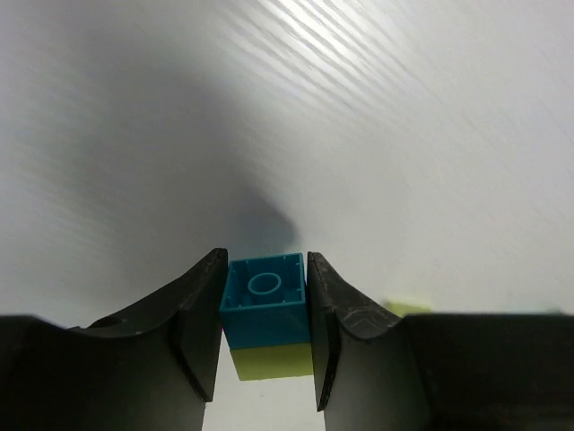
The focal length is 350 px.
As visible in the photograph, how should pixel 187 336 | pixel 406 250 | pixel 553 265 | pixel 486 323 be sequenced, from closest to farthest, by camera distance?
pixel 486 323 → pixel 187 336 → pixel 406 250 → pixel 553 265

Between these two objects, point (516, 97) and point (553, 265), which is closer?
point (516, 97)

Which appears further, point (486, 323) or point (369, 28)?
point (369, 28)

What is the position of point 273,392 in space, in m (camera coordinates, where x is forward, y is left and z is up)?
(0.223, 0.004, -0.111)

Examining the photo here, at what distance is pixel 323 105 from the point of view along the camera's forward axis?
13.1 cm

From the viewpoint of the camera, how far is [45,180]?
126 mm

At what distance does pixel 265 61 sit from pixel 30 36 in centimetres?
7.1

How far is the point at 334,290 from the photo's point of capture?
0.321ft

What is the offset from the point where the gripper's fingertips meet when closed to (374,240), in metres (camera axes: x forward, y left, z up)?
(0.022, -0.051, 0.006)

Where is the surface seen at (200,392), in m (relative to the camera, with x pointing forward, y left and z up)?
(0.096, 0.022, -0.048)

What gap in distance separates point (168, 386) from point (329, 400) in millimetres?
35

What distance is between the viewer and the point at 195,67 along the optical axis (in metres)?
0.116

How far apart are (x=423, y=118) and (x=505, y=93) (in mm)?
36

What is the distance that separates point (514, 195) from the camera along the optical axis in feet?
0.571

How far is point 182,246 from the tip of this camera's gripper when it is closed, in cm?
3.7

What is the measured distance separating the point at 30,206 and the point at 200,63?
0.083m

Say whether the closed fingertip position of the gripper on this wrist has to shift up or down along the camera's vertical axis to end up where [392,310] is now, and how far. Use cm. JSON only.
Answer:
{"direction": "down", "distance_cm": 3.6}

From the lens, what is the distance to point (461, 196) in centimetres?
16.8

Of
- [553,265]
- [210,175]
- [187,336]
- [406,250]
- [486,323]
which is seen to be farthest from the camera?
[553,265]

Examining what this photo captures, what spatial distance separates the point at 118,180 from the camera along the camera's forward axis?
0.132 metres

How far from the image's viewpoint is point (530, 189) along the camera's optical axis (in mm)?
174

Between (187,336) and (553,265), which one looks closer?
(187,336)

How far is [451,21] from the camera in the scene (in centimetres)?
12.4

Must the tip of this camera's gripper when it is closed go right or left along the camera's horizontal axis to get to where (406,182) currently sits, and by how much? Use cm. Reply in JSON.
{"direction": "right", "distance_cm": 6.2}

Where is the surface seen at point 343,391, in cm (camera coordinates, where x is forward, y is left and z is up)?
(6.0, -1.1, -3.0)

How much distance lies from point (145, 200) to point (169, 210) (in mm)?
10

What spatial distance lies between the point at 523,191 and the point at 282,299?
0.443 feet
